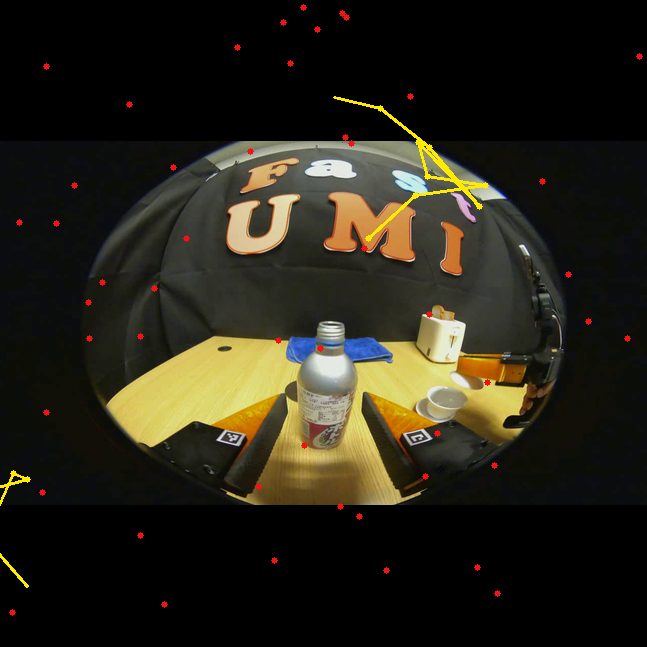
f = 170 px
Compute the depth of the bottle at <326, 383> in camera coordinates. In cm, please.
Relative to the camera, the bottle at <326, 383> sits at a depth of 12.6 centimeters.

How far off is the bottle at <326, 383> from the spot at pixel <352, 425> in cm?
The direct distance between the spot at pixel <352, 425> and the bottle at <326, 383> works out to 14.7 centimeters.

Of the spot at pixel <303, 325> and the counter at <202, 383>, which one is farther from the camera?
Depth comparison of the counter at <202, 383> and the spot at pixel <303, 325>: the farther is the spot at pixel <303, 325>.

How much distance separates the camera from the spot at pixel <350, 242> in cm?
The spot at pixel <350, 242> is at a depth of 48.9 centimeters.

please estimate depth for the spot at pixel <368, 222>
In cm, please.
The spot at pixel <368, 222> sits 46.4 centimeters from the camera.

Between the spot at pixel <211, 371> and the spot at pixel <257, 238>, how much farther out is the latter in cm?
The distance from the camera to the spot at pixel <257, 238> minus the distance to the spot at pixel <211, 371> comes out to 14.1 centimeters.

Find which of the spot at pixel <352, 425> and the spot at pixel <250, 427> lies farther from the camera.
Out of the spot at pixel <352, 425> and the spot at pixel <250, 427>, the one further from the camera is the spot at pixel <352, 425>.

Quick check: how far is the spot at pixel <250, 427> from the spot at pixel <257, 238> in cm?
The distance separating the spot at pixel <250, 427> and the spot at pixel <257, 238> is roughly 58.7 centimeters.

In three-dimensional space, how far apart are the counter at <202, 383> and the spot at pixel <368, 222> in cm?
The segment joining the counter at <202, 383> and the spot at pixel <368, 222> has a length of 73.4 centimeters.

